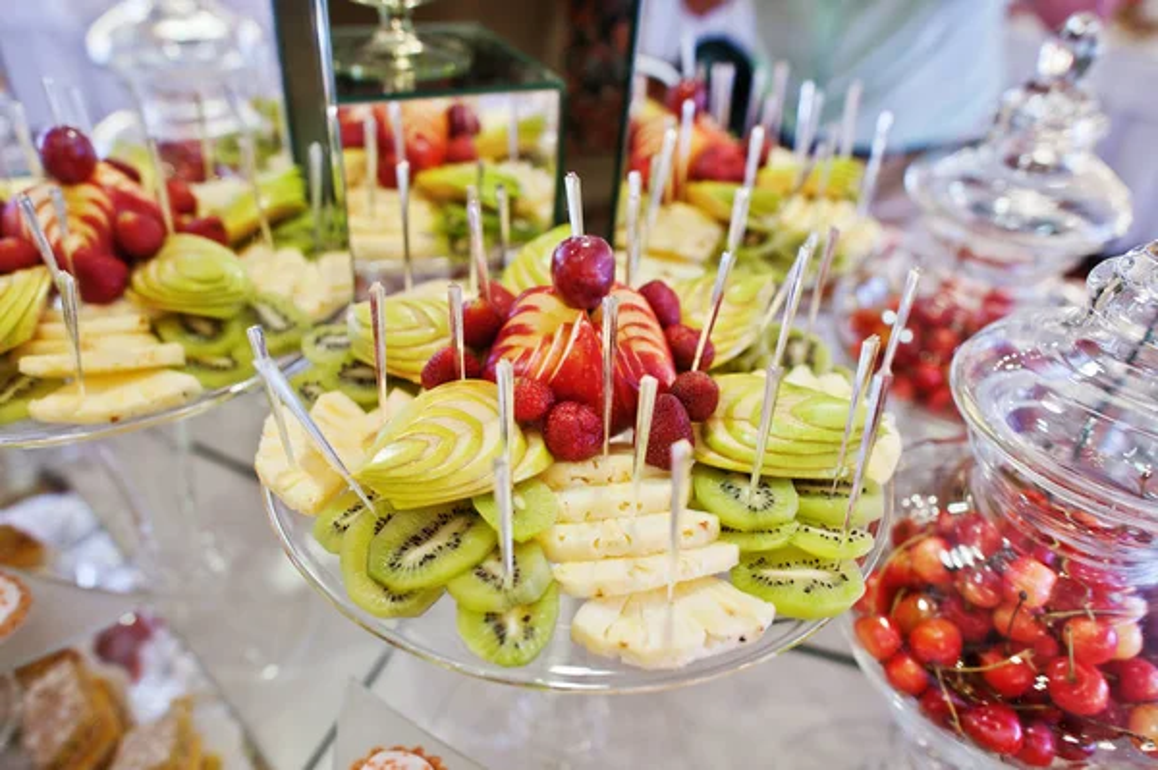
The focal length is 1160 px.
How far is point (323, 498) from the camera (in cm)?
50.7
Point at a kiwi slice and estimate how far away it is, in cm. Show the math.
Pixel: (799, 581)
Endpoints: (732, 572), (863, 591)
Size in pixels = sqrt((863 - 732)**2 + (591 - 572)**2) = 132 px
True size ~ 5.6 cm
Depth = focal length * true size / size in pixels = 1160 * 5.6 / 132 = 49.2 cm
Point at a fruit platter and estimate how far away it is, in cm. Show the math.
Pixel: (579, 477)
Endpoints: (255, 460), (886, 495)
Size in pixels = sqrt((886 - 255)**2 + (495 - 460)**2) = 632 px
True size ~ 27.1 cm
Depth = focal length * true size / size in pixels = 1160 * 27.1 / 632 = 49.7 cm
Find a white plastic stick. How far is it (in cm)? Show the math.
Pixel: (608, 361)
Endpoints: (605, 456), (610, 294)
Size in pixels = sqrt((610 - 605)**2 + (456 - 294)**2) = 162 px
True size ~ 6.7 cm
Depth = focal length * true size / size in pixels = 1160 * 6.7 / 162 = 48.0 cm
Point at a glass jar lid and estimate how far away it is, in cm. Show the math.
Pixel: (1033, 165)
Endpoints: (975, 242), (1099, 24)
Size in pixels = sqrt((1099 - 975)**2 + (242 - 24)**2) = 251 px
True size ~ 17.2 cm
Depth = focal length * true size / size in pixels = 1160 * 17.2 / 251 = 79.5 cm
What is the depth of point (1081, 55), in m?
0.773
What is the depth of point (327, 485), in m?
0.511
